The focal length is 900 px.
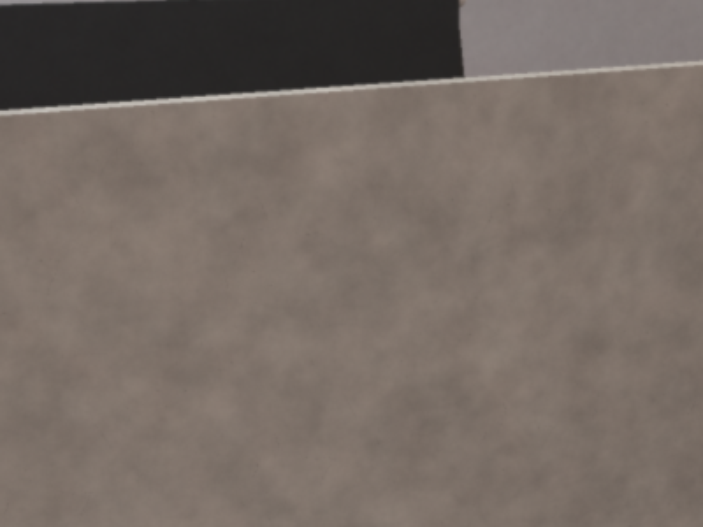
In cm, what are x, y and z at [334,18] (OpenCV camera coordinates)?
(-1.6, -24.1, 88.1)

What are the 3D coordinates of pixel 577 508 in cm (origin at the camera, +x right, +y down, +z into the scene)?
(22.2, 24.1, 91.1)

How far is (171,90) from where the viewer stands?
0.925 meters

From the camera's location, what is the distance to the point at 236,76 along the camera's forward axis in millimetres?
912

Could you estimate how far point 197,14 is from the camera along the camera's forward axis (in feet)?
2.933

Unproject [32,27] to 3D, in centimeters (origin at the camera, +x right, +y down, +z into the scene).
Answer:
(-33.1, -24.5, 91.7)

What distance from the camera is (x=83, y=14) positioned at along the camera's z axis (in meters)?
0.907

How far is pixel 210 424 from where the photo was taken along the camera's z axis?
2.574ft

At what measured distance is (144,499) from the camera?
2.607 feet

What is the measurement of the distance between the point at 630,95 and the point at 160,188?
1.313 feet

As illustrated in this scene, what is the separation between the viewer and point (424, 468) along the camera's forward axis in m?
0.852

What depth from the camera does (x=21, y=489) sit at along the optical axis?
76.4cm

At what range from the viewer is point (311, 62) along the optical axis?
0.898 metres

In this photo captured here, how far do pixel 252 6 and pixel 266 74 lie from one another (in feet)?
0.226
